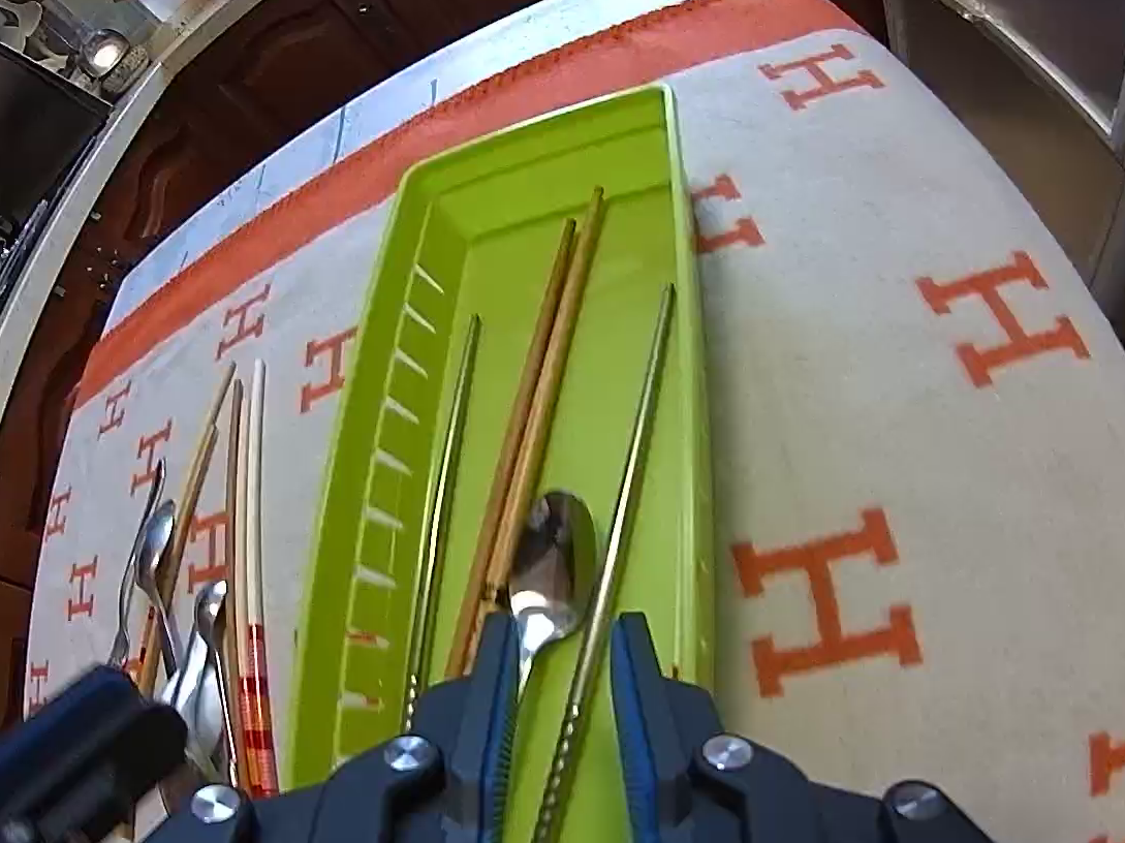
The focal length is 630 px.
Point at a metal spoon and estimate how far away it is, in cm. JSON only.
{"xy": [551, 583], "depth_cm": 18.0}
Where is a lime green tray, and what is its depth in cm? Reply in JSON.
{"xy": [476, 219], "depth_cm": 26.3}
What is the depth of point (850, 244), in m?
0.196
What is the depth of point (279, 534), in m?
0.263
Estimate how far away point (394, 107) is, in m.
0.393
